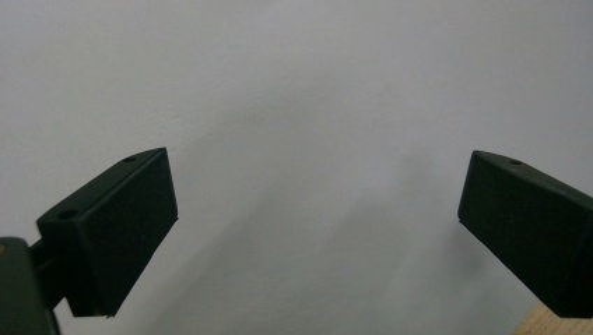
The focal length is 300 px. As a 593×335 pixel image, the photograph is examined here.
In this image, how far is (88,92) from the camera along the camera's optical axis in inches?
6.47

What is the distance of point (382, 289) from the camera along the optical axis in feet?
0.362

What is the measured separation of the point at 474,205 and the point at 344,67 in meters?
0.097

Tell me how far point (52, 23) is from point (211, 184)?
16.5cm

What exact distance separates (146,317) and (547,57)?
208 millimetres

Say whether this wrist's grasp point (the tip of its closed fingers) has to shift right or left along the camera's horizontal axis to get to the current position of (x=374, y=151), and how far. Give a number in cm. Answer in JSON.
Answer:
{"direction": "right", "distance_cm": 2.4}

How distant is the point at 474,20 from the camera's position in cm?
15.5

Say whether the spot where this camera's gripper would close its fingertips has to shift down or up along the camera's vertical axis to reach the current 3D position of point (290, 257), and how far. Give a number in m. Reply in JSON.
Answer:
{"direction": "down", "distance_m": 0.033}

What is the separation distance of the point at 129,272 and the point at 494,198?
86mm

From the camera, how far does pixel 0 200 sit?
0.143 metres

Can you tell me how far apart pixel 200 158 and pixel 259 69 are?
0.056 m

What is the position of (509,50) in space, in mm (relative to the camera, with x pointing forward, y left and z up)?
(145, -103, 57)

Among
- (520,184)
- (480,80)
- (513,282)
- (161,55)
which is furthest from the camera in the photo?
(161,55)

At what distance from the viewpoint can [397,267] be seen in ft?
0.369

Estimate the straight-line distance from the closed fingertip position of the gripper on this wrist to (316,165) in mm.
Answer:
21

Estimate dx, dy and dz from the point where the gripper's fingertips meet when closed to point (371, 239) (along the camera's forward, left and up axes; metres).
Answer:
(0.006, -0.019, -0.026)

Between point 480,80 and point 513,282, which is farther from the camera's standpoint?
point 480,80

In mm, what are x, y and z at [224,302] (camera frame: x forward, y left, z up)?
(114, 27, -51)

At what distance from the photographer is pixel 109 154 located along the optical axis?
0.147 metres

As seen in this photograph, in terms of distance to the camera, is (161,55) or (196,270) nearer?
(196,270)

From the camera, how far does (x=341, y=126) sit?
0.455ft

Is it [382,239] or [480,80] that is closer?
[382,239]

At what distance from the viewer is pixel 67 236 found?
2.15 inches

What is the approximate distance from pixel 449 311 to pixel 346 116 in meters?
0.088

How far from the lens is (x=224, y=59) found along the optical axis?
0.163m

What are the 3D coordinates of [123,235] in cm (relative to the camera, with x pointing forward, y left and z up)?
(6.6, 3.8, -1.5)

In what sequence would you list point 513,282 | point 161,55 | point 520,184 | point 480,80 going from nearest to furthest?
point 520,184
point 513,282
point 480,80
point 161,55
